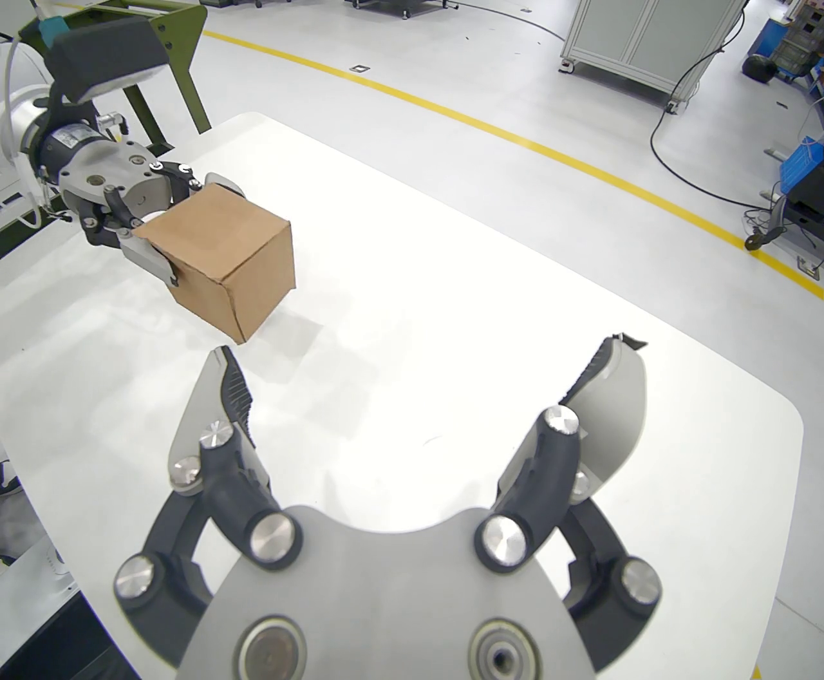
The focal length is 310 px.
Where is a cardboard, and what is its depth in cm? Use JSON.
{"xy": [227, 248], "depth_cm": 22.9}
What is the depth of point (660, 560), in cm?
25.4
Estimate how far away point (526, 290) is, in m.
0.397
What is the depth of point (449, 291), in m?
0.396
